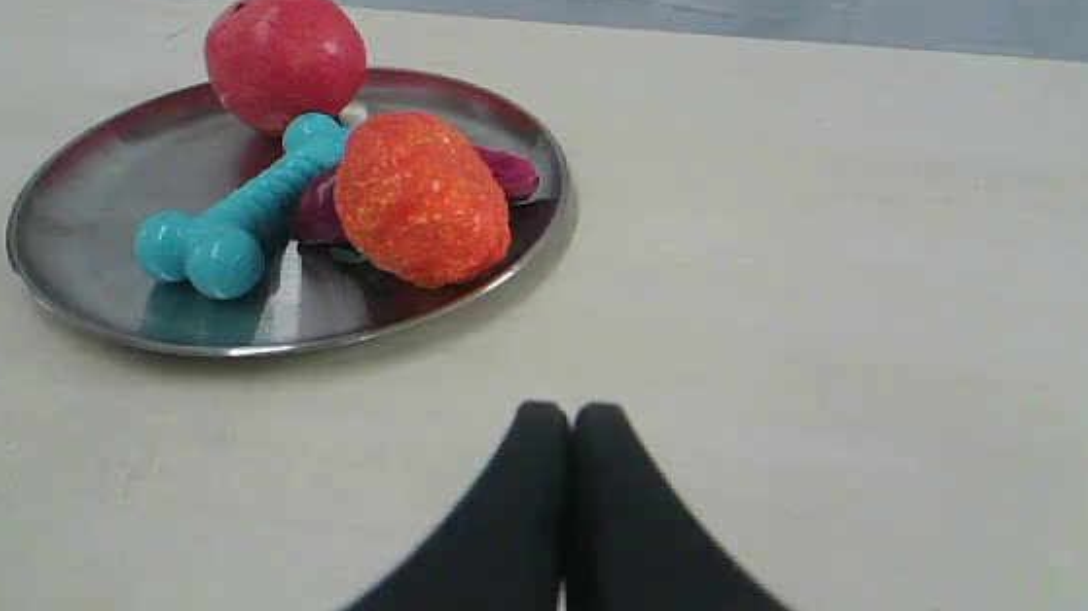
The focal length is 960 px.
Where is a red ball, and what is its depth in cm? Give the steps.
Pixel: (283, 55)
Edges: (220, 101), (349, 18)
Span in pixels = √((349 − 220)² + (101 − 18)²) = 153 px
Real span ≈ 8.4 cm
Distance = focal length × real span / span in pixels = 960 × 8.4 / 153 = 52.7 cm
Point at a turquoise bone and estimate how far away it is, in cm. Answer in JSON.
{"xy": [242, 216], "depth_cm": 43.6}
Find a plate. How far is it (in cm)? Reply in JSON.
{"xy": [74, 203], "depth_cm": 47.2}
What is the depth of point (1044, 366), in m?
0.395
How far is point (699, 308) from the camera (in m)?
0.422
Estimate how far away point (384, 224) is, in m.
0.393
